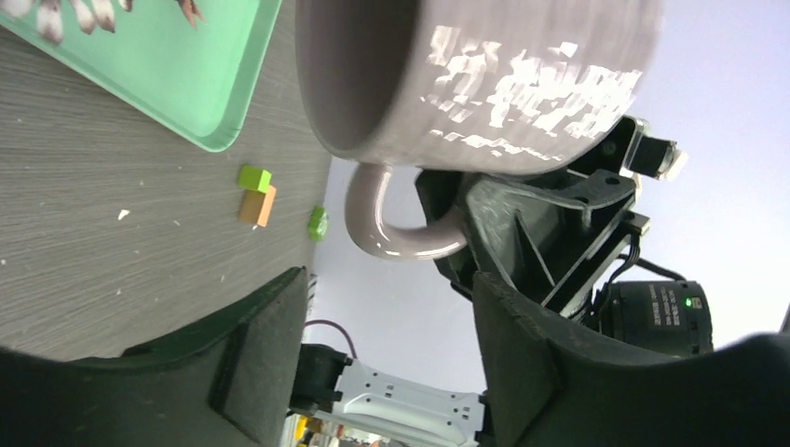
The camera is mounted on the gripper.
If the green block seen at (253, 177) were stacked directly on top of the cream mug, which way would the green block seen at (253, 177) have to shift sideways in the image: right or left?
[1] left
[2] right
2
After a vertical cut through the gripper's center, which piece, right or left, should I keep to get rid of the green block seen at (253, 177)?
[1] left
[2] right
2
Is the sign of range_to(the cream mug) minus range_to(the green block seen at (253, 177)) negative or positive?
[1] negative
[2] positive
1
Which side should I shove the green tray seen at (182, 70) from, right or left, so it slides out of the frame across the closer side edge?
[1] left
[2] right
2
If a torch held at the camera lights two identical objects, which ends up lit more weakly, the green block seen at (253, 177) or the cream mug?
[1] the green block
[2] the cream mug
1
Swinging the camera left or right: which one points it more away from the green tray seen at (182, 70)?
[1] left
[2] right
2
